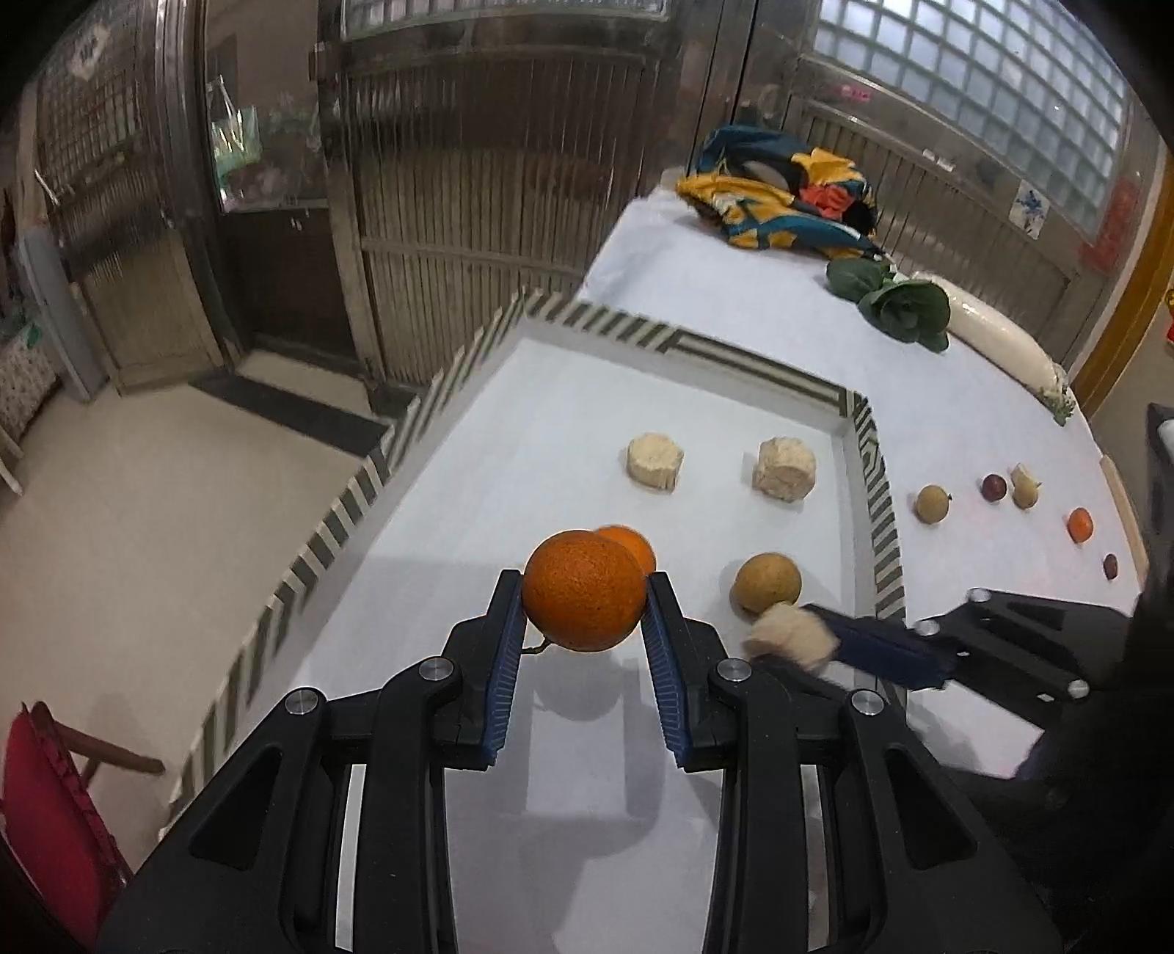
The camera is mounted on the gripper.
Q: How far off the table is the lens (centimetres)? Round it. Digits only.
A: 17
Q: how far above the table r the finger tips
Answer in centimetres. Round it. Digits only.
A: 4
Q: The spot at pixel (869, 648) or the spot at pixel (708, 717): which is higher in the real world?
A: spot at pixel (708, 717)
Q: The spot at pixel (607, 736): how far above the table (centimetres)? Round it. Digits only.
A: 0
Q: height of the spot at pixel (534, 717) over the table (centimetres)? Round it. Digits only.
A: 0
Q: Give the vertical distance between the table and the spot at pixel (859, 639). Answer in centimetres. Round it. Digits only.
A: 5
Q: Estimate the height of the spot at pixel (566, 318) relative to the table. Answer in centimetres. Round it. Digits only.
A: 2
